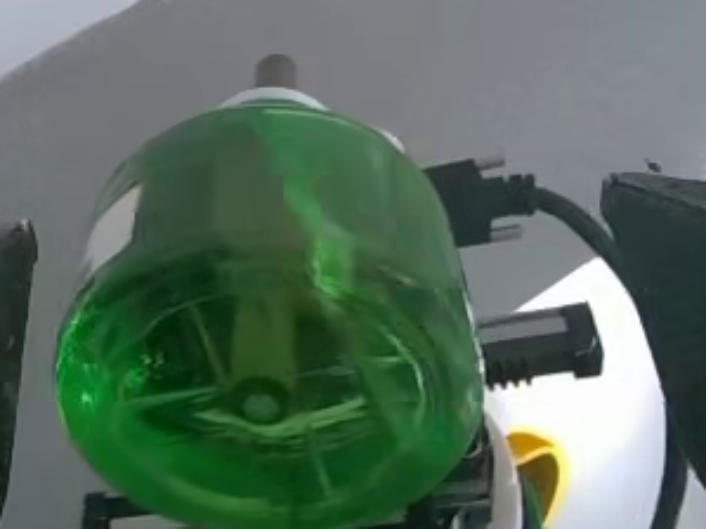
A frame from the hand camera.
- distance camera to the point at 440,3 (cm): 67.5
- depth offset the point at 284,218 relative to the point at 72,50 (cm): -52.9
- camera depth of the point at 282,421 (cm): 10.0
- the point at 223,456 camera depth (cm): 10.3
